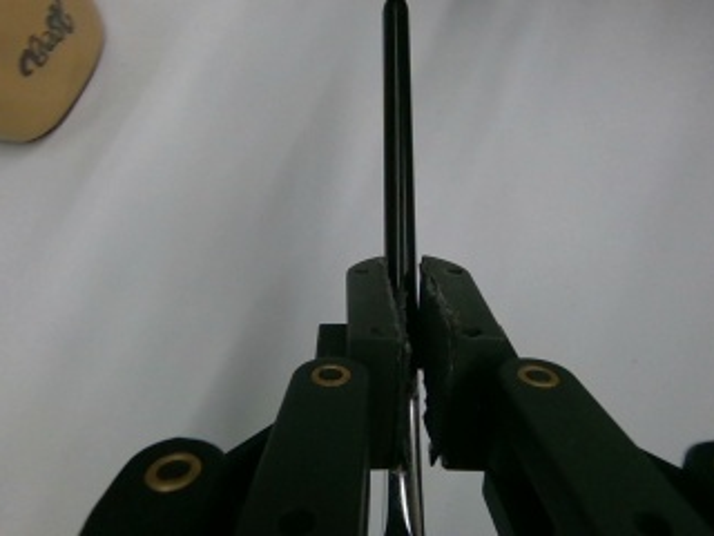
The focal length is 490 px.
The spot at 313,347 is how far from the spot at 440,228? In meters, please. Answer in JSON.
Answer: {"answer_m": 0.072}
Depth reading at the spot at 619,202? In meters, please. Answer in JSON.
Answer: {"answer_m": 0.208}
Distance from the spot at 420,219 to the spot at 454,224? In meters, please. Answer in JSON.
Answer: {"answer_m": 0.014}
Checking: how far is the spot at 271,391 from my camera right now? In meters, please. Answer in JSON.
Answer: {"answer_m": 0.189}
